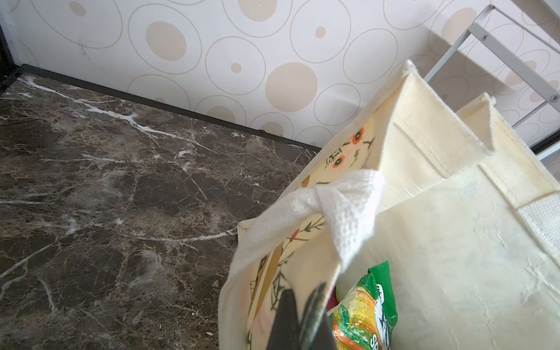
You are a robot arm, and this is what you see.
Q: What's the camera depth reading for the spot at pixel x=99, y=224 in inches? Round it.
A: It's about 12 inches away.
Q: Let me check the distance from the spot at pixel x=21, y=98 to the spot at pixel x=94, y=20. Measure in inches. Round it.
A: approx 5 inches
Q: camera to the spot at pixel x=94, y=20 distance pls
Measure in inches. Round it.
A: 14 inches.
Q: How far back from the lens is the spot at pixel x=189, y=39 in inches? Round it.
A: Roughly 16 inches.
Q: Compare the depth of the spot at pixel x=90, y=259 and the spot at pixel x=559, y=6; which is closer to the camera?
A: The spot at pixel x=90, y=259 is nearer.
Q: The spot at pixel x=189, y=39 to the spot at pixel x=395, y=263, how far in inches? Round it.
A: About 17 inches apart.
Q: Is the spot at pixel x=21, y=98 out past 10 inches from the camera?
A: Yes.
